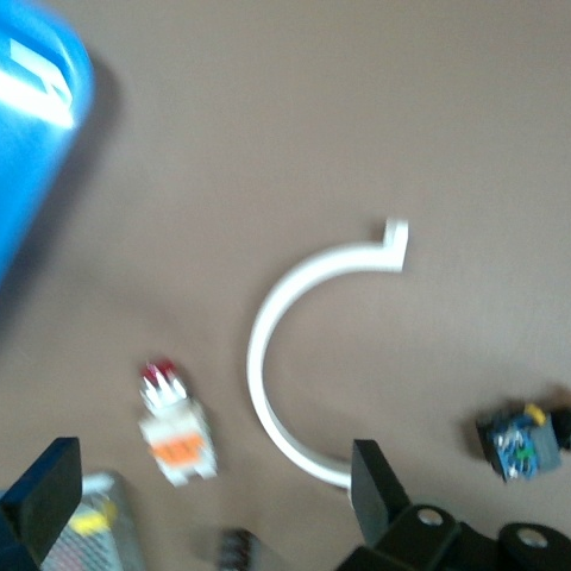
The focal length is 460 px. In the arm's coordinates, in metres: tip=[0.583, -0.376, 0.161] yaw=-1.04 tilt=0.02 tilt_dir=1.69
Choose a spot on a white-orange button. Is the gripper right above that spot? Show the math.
White-orange button: pixel (176, 431)
Where the gripper would land: (235, 359)
Offset right in the image ≈ -0.039 m
Offset up in the image ≈ -0.041 m
Image right, in the arm's axes = (cos(yaw), sin(yaw)) = (cos(-1.04), sin(-1.04)) = (0.506, -0.862)
Image up, in the arm's axes = (-sin(yaw), cos(yaw)) = (0.862, 0.506)
Move = offset right * image right + offset up * image up = -0.039 * (0.506, -0.862) + (-0.041) * (0.862, 0.506) = (-0.055, 0.013) m
Goal = tip + move = (0.583, -0.376) + (-0.055, 0.013) = (0.528, -0.363) m
Length of the move = sqrt((-0.055)^2 + 0.013^2) = 0.057 m
Lined up (within 0.02 m)? 0.057 >= 0.02, so no
